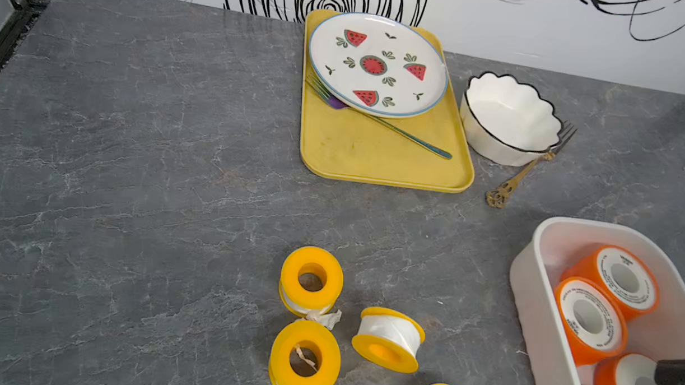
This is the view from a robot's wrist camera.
the white scalloped bowl distance to camera:
55cm.
the white scalloped bowl real width:
13cm.
the orange sealing tape spool at (x=596, y=329) ↔ the gold fork at (x=499, y=196) distance:
18cm.
